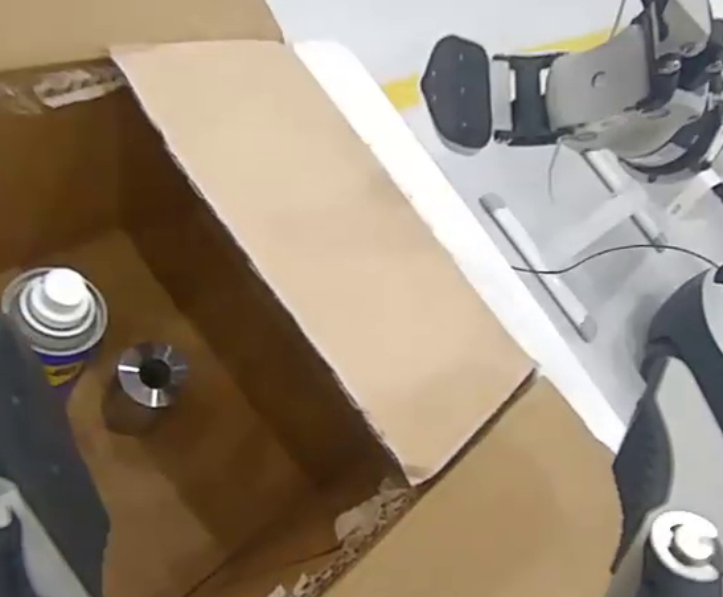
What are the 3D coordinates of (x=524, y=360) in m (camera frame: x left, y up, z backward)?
(-0.085, -0.033, -0.333)

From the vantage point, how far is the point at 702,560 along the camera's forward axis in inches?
3.11

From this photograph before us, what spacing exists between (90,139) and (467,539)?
0.833 feet

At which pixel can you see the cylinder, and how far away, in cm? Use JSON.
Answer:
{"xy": [143, 384], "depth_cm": 32.5}

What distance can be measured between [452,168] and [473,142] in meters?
1.550

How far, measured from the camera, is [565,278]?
1867mm

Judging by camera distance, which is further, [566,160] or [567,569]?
[566,160]

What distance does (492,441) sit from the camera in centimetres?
28.8

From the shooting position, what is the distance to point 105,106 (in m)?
0.292

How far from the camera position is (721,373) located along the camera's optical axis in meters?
1.639

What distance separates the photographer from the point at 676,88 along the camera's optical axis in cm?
29.2

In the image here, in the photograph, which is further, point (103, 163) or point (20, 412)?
point (103, 163)

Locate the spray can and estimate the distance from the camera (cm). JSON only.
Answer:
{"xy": [52, 309], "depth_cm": 25.9}

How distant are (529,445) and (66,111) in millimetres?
260

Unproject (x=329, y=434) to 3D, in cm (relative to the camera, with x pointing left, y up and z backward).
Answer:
(1.9, -8.5, -38.8)

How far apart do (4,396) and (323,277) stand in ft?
0.647

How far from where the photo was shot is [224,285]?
395 mm

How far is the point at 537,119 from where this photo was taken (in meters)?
0.342

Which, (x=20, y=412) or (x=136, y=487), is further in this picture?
(x=136, y=487)
